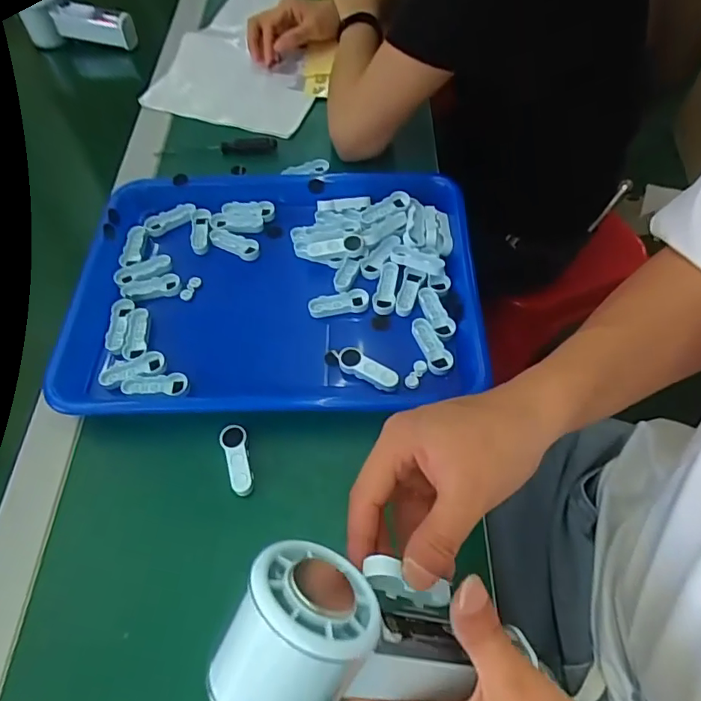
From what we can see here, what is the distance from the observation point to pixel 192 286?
452 mm

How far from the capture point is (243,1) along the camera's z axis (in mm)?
735

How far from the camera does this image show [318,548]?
9.35 inches

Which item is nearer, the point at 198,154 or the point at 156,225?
the point at 156,225

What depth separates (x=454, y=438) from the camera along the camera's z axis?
0.811 feet

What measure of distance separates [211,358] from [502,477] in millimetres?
253

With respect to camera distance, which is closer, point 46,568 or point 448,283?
point 46,568

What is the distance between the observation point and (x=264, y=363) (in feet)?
1.37

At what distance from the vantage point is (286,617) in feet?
0.64

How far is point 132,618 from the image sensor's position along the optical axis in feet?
1.08

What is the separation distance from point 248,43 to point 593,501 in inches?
23.16

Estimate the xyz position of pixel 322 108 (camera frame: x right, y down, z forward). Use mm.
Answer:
(-31, -264, 569)

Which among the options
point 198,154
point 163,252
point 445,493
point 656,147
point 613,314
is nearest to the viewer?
point 445,493

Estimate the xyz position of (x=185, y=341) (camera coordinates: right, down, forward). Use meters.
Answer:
(-0.133, -0.008, 0.422)

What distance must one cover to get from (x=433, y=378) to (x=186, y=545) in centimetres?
21.2

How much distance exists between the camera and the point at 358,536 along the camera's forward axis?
0.810 ft

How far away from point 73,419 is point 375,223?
29.1 cm

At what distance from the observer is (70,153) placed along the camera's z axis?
128.7 cm

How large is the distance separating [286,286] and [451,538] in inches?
11.02

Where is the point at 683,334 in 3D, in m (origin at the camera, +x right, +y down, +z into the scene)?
(0.183, -0.009, 0.287)

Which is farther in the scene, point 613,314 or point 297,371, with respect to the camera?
point 297,371

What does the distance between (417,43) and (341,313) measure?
0.48 meters

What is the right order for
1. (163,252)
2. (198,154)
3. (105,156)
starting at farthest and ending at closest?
(105,156)
(198,154)
(163,252)
